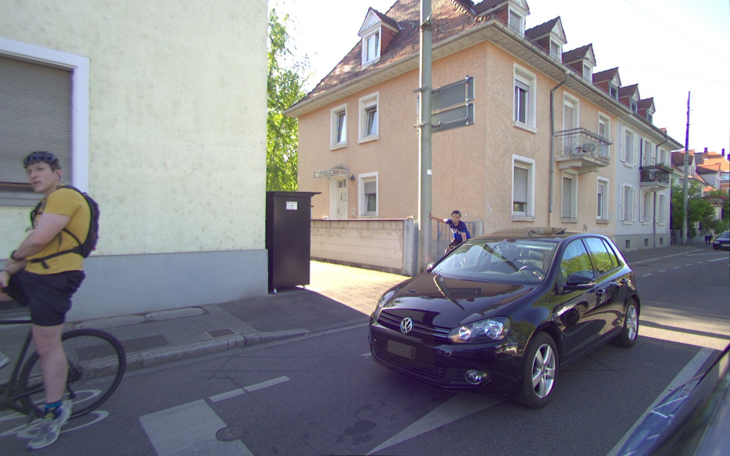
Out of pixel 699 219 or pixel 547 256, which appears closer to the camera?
pixel 547 256

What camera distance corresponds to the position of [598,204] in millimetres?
18456

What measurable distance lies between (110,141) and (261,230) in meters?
2.72

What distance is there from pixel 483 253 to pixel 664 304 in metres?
4.90

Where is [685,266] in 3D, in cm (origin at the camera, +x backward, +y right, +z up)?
(-1457, 1255, -158)

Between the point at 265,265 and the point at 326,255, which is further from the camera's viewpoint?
the point at 326,255

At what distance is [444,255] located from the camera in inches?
187

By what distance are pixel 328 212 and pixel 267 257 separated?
38.4 feet

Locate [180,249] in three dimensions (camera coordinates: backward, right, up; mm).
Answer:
(-6256, -2987, -406)

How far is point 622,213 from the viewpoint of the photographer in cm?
2084

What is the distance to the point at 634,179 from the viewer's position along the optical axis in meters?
22.2

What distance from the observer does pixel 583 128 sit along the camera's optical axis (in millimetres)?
14615

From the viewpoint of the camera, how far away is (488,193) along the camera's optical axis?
12.2 metres

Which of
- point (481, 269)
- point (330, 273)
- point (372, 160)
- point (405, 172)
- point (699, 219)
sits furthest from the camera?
point (699, 219)

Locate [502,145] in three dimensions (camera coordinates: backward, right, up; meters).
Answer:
(-12.71, 4.80, 2.54)

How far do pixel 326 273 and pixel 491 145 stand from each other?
6.70 metres

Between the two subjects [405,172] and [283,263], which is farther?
[405,172]

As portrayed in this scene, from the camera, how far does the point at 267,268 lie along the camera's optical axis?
7.20 metres

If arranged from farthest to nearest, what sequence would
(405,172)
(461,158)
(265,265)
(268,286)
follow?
(405,172)
(461,158)
(268,286)
(265,265)

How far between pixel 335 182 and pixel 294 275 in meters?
11.3

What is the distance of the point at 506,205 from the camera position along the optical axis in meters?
12.9

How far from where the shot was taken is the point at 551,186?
15056 millimetres

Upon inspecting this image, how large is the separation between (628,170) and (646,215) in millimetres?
4351
